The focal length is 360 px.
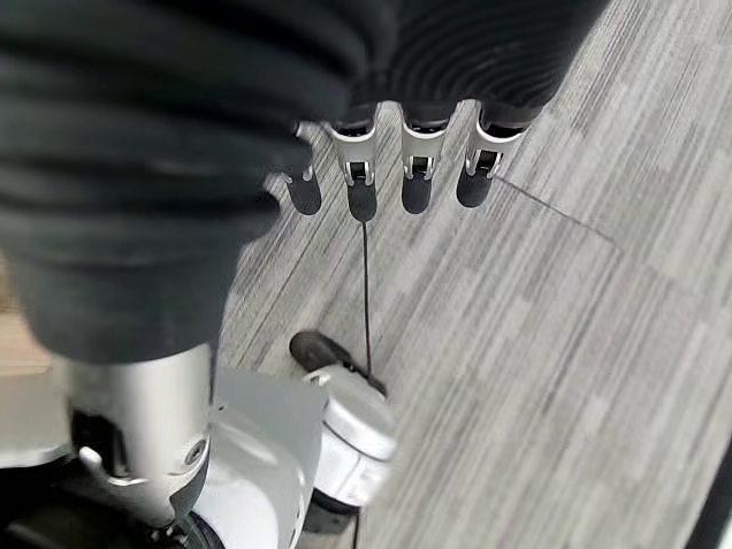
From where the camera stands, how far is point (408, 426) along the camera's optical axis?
2.022 ft

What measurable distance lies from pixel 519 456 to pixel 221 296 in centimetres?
69.8

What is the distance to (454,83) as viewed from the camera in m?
0.080

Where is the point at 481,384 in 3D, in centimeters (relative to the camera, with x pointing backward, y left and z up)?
(-63.4, -20.1, -19.4)

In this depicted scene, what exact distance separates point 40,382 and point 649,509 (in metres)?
0.874

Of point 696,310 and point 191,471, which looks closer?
point 191,471

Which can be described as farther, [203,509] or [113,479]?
[203,509]

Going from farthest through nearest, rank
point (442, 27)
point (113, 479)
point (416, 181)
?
point (416, 181) → point (113, 479) → point (442, 27)

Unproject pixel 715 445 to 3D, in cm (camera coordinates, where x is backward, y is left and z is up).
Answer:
(-65.2, -62.5, -30.7)

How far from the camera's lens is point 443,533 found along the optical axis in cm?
59.7

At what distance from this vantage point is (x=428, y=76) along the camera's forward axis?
0.250 feet

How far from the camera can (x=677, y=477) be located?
0.639 metres

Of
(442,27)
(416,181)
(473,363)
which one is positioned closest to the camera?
(442,27)

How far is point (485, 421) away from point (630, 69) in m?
0.718

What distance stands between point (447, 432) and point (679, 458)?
16.46 inches

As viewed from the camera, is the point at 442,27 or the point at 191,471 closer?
the point at 442,27

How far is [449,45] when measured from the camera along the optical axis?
6.8 cm

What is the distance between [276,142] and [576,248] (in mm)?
731

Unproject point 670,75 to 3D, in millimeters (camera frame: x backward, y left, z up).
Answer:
(-737, -585, 383)

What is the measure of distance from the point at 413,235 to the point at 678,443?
1.955ft

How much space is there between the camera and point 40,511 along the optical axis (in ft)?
0.339

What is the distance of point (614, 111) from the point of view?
71.7cm

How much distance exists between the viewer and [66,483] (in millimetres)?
109
